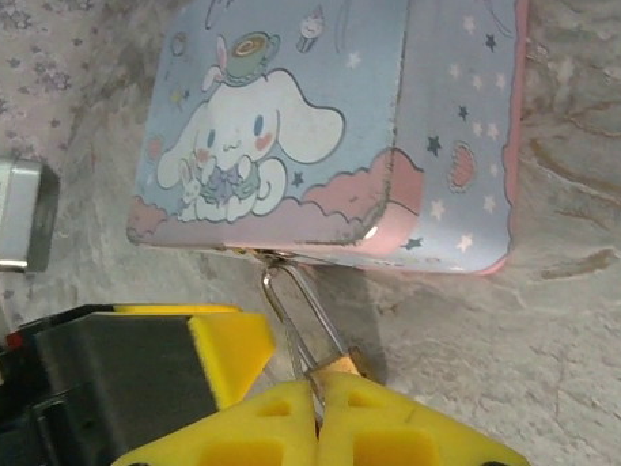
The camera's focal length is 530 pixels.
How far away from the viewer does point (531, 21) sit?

202 mm.

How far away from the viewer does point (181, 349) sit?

171 mm.

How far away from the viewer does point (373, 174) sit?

147 mm.

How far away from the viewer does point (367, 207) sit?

146 mm.

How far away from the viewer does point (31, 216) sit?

198 mm.

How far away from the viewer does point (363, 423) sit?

75 mm.

